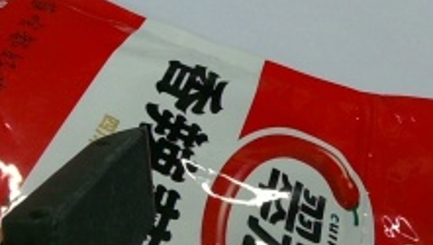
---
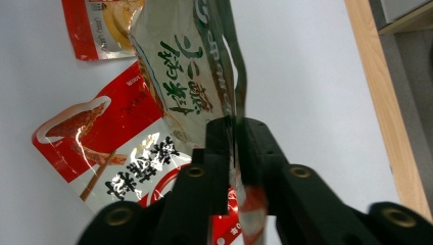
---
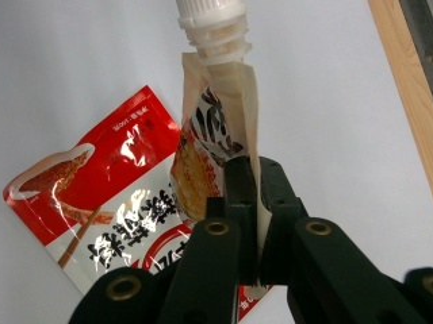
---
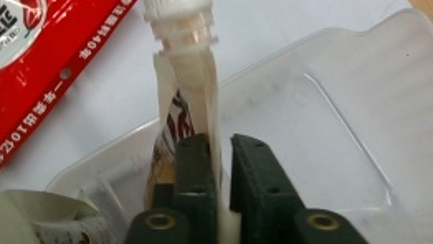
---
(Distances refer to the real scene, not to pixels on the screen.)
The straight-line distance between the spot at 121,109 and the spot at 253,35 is 11.9 centimeters.
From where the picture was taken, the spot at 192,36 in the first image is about 20.1 centimeters away.
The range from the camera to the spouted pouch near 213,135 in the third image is 11.5 centimeters.
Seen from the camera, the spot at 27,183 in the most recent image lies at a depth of 21.0 centimeters.
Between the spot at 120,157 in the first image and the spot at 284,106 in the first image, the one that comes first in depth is the spot at 120,157 in the first image.
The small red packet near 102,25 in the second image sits 23.7 centimeters from the camera.
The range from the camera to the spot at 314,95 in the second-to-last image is 34.9 centimeters.
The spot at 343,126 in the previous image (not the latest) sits 35.0 centimeters from the camera.
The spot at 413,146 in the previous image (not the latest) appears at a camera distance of 37.1 centimeters.
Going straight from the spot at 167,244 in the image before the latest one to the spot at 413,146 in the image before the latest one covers 33.1 centimeters.
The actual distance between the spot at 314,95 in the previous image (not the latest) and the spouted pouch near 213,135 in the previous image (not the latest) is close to 27.2 centimeters.
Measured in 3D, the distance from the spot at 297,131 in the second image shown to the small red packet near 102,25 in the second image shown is 27.1 centimeters.
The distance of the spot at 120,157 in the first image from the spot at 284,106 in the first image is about 11.0 centimeters.
